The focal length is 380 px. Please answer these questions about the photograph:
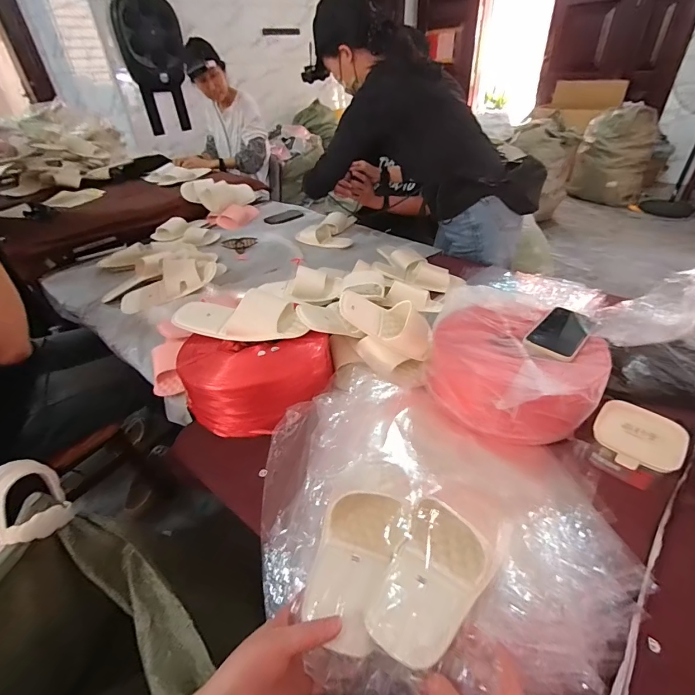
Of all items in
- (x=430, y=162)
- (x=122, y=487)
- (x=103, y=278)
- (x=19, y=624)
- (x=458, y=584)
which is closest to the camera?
(x=458, y=584)

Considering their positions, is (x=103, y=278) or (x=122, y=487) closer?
(x=103, y=278)

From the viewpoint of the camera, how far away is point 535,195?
1138 millimetres

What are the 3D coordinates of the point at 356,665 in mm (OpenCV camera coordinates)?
(8, 288, 348)

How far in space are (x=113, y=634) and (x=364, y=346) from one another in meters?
0.682

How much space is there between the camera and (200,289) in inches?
41.74

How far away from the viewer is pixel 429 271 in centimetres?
110.4

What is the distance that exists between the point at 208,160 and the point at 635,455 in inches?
92.55

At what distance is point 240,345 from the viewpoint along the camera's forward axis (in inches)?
28.36

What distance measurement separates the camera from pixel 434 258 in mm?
1284

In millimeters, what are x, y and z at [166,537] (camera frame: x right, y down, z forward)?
(-595, 625, 1262)

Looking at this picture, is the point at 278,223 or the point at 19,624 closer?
the point at 19,624

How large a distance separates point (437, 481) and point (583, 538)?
0.193m

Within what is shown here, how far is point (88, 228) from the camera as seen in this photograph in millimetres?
1364

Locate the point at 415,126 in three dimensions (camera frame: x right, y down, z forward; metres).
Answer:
(0.250, -0.822, 1.394)

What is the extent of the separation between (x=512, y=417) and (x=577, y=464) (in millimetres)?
174

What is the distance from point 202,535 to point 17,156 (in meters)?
1.702

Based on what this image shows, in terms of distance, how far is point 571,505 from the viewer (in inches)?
21.30

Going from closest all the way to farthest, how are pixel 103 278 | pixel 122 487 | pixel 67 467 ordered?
pixel 67 467 < pixel 103 278 < pixel 122 487

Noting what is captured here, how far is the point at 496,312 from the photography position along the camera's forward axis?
0.731 meters

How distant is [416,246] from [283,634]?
1.292m

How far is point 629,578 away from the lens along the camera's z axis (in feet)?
1.510

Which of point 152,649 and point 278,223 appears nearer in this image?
point 152,649
